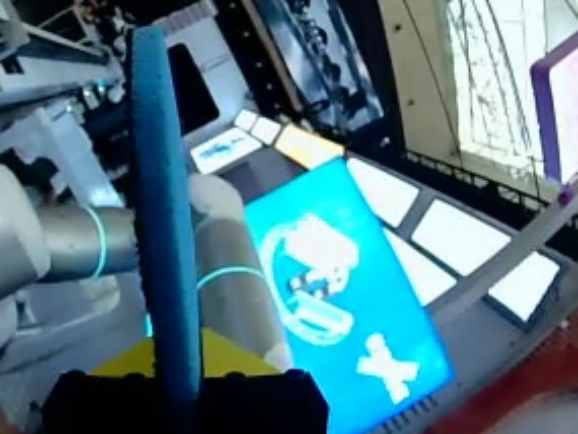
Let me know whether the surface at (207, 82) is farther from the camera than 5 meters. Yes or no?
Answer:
Yes.
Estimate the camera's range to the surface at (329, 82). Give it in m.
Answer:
6.61 meters.
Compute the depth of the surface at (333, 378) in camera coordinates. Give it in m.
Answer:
1.60 meters.
